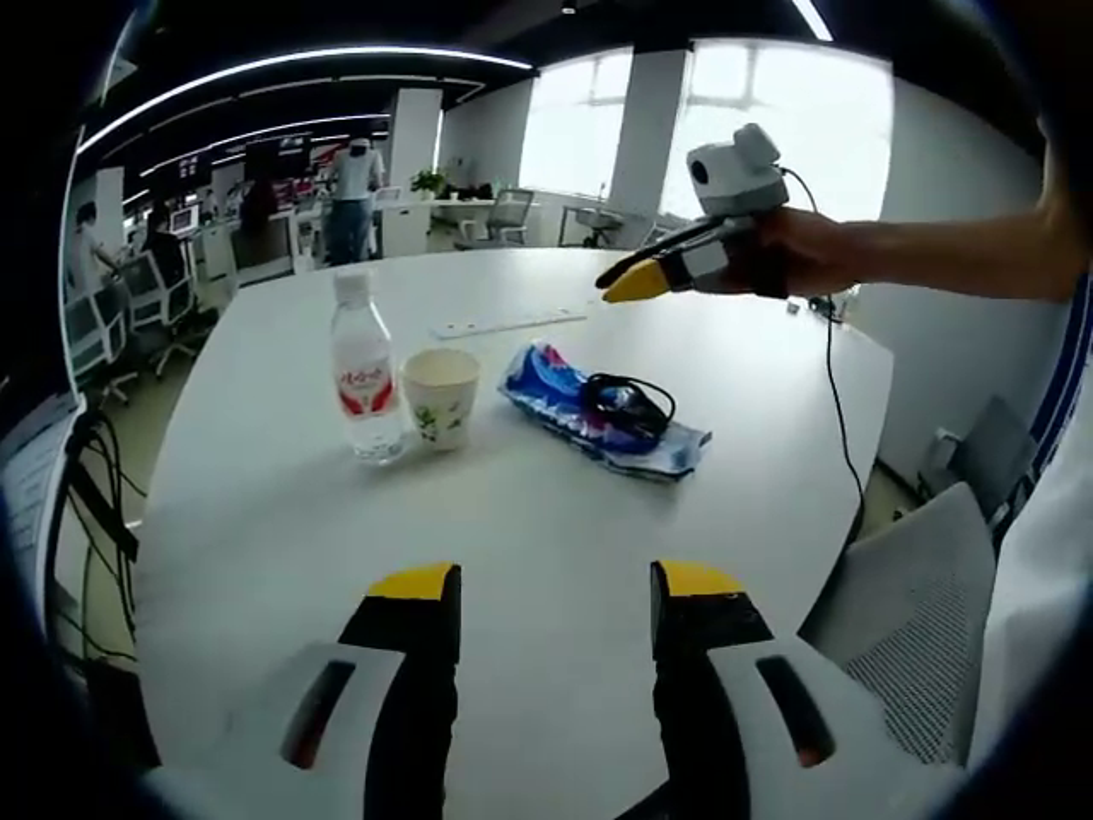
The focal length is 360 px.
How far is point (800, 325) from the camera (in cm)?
100.6
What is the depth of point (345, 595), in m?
0.196
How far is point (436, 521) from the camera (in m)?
0.266
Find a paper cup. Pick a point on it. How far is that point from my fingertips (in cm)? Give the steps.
Where the fingertips would meet: pixel (549, 547), depth ≈ 12.4 cm
Paper cup: pixel (438, 419), depth ≈ 30.6 cm
Forward = object depth - fingertip depth = 30.6 - 12.4 = 18.2 cm
Right of the fingertips ≈ -10.2 cm
Down from the fingertips ≈ -4.1 cm
Distance = sqrt(forward^2 + right^2 + down^2) = sqrt(18.2^2 + (-10.2)^2 + (-4.1)^2) = 21.3 cm
